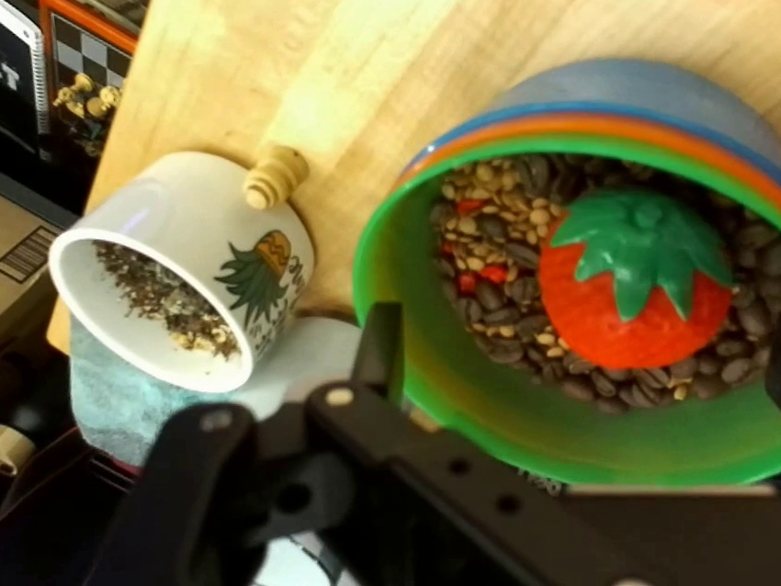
* **the white cup measured width:** 75 millimetres
* **farther object (the green bowl | the strawberry at x=633, y=270):** The green bowl
